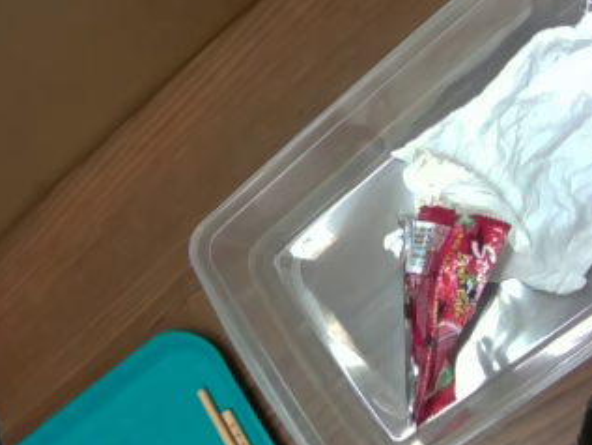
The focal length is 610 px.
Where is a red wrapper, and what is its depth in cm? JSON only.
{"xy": [454, 242], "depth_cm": 36.5}
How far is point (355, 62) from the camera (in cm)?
47.5
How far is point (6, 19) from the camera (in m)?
0.407
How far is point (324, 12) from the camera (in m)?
0.495
